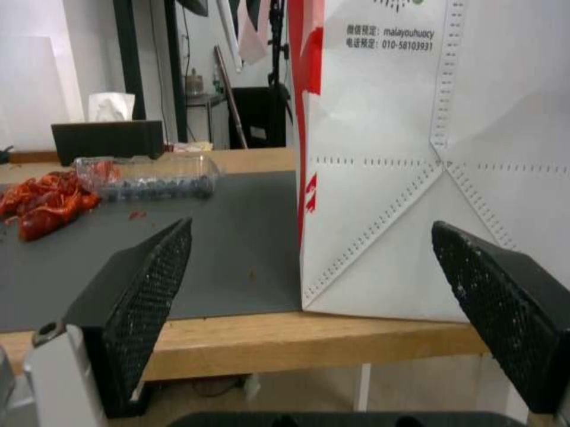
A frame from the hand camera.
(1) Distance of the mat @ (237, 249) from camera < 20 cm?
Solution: No.
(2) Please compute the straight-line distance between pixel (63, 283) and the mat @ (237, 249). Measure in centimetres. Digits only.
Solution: 18.4
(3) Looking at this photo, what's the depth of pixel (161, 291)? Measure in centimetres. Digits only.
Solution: 9.4
